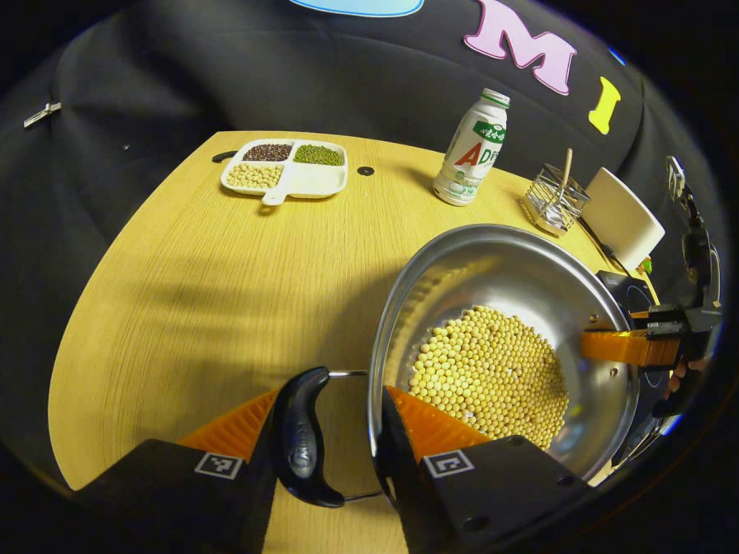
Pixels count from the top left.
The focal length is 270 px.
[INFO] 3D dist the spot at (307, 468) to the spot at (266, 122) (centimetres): 58
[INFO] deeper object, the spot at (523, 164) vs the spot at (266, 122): spot at (523, 164)
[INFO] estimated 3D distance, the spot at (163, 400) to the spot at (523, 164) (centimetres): 89
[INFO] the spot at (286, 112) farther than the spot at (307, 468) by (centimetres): 34
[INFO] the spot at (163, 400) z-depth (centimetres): 12
